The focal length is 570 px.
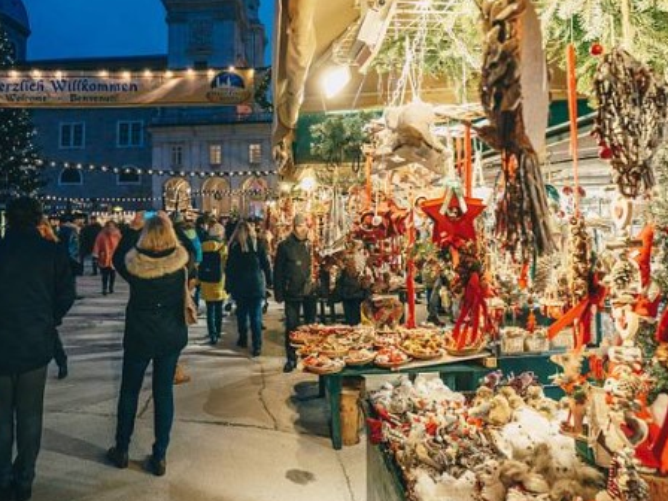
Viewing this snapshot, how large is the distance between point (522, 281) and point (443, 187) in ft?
5.04

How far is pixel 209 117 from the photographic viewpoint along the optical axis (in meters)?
38.2

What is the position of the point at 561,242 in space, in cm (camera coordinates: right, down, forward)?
(122, -6, 320)

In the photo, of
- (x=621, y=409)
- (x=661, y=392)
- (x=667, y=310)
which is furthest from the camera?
(x=621, y=409)

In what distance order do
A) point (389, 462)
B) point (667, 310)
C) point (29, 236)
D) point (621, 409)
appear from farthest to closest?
1. point (29, 236)
2. point (389, 462)
3. point (621, 409)
4. point (667, 310)

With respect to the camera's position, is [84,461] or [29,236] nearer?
[29,236]

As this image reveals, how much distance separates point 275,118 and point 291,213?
6341 mm

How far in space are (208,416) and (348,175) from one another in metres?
5.86

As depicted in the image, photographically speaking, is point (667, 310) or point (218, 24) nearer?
point (667, 310)

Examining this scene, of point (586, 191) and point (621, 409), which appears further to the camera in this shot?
point (586, 191)

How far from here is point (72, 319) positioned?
10669mm

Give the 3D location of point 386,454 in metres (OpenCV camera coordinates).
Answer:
(0.27, 1.07, 3.21)

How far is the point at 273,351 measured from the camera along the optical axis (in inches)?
335

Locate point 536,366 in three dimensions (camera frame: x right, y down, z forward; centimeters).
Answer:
(190, 107, 576)

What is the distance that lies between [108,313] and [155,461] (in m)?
7.72

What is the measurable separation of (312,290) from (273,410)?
7.52 feet

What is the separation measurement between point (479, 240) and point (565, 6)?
4.68ft

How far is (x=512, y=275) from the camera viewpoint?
6.29m

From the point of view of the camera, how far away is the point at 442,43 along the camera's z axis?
4470 millimetres

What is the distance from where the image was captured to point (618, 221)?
2.24 metres

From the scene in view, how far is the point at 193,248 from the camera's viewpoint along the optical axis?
8.59 m

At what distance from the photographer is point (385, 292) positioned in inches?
290

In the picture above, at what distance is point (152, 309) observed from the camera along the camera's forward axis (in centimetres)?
442
